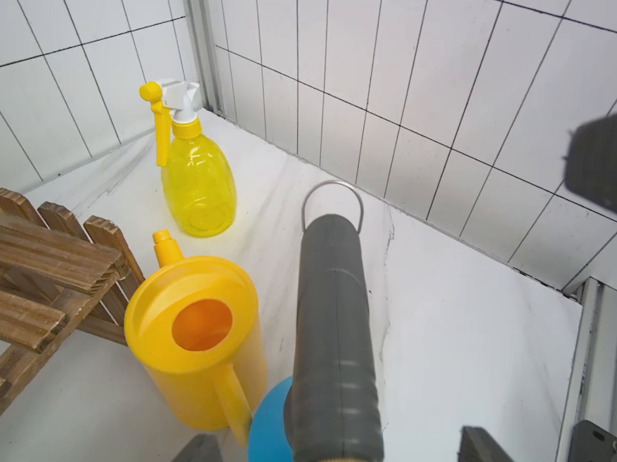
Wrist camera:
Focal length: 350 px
Query: Does the yellow watering can at pixel x=193, y=319 appear on the left or right relative to the tool tip? Return JSON.
Result: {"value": "left"}
Query: Suppose you drive the end effector forward by 6.2cm. Would you still come up short of the yellow watering can at pixel x=193, y=319? Return JSON.
Result: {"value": true}
